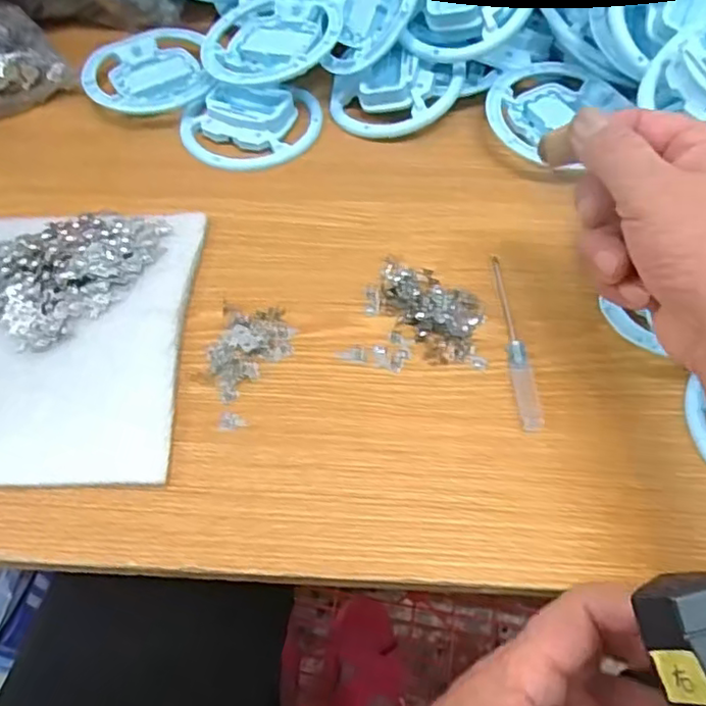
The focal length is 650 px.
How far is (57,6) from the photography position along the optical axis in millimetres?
562

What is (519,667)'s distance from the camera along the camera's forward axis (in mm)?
231

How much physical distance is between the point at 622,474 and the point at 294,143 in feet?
1.033

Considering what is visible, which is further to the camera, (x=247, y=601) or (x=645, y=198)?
(x=247, y=601)

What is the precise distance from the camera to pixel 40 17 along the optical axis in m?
0.574

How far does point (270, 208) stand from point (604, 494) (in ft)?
0.895

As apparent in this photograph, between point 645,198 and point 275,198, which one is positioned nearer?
point 645,198

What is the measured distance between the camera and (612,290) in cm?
29.2

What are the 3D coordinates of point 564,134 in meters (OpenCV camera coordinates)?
(0.098, -0.102, 0.301)

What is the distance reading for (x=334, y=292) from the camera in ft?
1.286

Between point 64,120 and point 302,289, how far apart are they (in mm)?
260

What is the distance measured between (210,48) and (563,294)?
0.321 meters

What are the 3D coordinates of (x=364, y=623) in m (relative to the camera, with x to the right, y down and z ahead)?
(0.015, 0.336, 0.803)

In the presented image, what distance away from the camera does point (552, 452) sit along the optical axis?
32.9cm

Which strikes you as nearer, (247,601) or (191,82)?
(247,601)

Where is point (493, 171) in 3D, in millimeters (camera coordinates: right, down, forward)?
(98, -127, 453)

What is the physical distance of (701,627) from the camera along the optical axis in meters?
0.178

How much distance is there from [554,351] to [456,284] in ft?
0.234

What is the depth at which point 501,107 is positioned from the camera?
45.6 cm

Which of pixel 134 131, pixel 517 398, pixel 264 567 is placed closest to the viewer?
pixel 264 567

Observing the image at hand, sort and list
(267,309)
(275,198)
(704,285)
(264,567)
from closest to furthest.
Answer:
(704,285), (264,567), (267,309), (275,198)

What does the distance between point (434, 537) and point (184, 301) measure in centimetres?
20.3

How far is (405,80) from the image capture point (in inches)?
18.09
